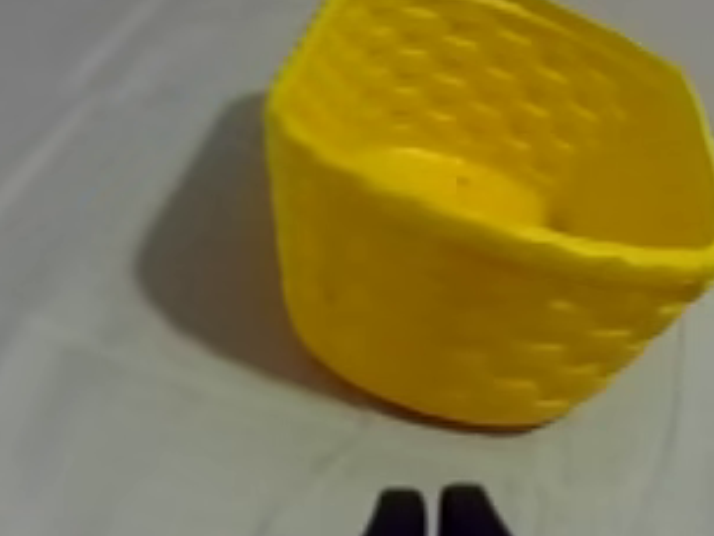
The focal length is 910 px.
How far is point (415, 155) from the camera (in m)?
0.53
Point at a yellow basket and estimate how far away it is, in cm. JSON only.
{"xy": [509, 228], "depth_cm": 31.2}
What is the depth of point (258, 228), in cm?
45.7
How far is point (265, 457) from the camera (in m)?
0.35
